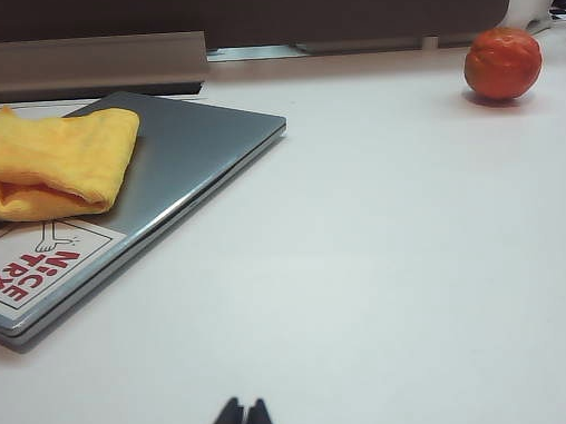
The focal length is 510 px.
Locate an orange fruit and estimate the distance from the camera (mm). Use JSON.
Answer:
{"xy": [504, 63], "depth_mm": 532}

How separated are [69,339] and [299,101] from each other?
40.1 cm

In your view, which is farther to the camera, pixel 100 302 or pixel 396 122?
pixel 396 122

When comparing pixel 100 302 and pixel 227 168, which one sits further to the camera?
pixel 227 168

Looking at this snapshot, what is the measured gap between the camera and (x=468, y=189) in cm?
41.6

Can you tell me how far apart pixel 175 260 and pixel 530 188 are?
0.946 ft

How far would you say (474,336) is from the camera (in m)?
0.283

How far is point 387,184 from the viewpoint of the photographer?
0.433 m

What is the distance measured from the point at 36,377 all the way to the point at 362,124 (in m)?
0.389

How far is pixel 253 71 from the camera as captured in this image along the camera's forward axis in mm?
721

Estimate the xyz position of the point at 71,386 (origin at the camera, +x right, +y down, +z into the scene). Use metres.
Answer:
(-0.112, 0.093, 0.272)

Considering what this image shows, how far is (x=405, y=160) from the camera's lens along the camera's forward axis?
0.466m

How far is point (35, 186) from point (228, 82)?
36.8 cm

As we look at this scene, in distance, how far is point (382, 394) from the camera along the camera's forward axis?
0.254 m

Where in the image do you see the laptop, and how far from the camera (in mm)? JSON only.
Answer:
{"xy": [183, 154], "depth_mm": 463}

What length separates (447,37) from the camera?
0.757 meters

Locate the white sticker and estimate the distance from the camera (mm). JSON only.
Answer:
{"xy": [25, 264], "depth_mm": 337}

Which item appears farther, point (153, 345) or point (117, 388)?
point (153, 345)

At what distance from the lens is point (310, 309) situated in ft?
1.013

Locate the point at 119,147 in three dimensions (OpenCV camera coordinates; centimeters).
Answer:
(-13.9, -5.5, 43.8)
